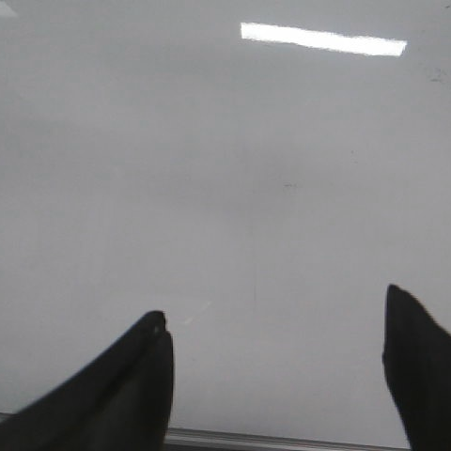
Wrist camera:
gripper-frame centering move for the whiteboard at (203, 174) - left 58mm; down 24mm
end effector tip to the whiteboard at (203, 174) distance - 252mm
